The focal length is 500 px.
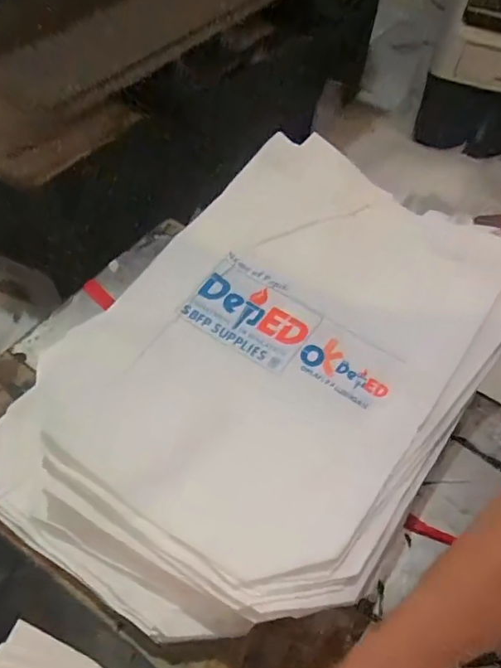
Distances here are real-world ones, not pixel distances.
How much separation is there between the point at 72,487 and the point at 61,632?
157 millimetres

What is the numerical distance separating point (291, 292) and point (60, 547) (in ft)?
1.123

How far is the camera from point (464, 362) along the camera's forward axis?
48.2 cm

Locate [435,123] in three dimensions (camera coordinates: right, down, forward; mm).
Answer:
(566, -620, 1558)

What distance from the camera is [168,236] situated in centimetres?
74.2

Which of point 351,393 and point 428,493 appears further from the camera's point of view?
point 428,493

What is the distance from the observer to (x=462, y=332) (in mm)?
500

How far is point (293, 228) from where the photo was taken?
0.579 metres

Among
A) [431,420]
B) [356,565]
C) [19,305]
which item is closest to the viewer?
[356,565]

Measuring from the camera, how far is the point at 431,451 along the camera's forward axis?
442 millimetres

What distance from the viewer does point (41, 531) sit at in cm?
47.4

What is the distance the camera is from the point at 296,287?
54.2 centimetres

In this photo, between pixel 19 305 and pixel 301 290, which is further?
pixel 19 305

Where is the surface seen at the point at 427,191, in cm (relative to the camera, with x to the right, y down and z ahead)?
(47.2, -36.5, 134.3)

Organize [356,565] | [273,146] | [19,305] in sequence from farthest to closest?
[19,305] > [273,146] > [356,565]

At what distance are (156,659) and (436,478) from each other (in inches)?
13.65

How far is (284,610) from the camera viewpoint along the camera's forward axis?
1.175ft

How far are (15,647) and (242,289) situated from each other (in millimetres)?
382

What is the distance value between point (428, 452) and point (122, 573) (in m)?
0.302

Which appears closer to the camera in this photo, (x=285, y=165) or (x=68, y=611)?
(x=68, y=611)

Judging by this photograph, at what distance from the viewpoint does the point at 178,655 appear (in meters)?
0.448

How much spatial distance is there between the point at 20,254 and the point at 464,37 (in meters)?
1.214

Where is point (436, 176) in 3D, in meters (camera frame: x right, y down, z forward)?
(0.494, -0.402, 1.340)
